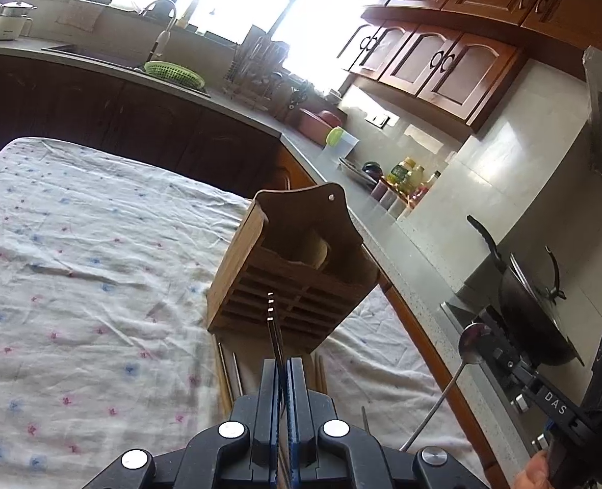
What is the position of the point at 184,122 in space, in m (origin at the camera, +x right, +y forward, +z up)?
(-0.489, 1.224, 0.540)

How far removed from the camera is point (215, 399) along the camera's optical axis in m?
0.271

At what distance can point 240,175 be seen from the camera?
1.456 m

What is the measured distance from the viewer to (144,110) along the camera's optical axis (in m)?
1.123

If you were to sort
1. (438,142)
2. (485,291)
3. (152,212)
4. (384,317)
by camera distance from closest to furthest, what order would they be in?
(152,212), (384,317), (485,291), (438,142)

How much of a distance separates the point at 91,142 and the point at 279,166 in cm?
84.7

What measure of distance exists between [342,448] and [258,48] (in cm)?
188.0

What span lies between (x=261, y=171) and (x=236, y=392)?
1.301 meters

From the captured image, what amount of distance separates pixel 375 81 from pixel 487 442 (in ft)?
5.302

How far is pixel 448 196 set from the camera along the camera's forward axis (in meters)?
1.054

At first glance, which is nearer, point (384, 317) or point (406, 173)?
point (384, 317)

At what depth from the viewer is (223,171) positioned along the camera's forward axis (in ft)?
4.642

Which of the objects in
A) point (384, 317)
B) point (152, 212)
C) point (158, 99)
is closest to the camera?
point (152, 212)

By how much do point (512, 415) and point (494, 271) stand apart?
0.527 m

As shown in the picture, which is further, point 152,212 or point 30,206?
point 152,212

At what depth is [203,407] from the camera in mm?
255

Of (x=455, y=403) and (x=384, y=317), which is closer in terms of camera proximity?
(x=455, y=403)

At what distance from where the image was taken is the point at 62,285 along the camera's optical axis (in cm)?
26.0

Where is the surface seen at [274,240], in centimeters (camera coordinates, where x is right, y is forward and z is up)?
(-3.0, 35.8, 0.5)

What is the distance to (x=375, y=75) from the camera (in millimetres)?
1473

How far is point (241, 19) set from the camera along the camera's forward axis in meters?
1.563

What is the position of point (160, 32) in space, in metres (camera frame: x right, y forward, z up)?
(-0.742, 1.337, 1.218)

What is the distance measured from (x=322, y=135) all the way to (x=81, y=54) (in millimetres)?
1473
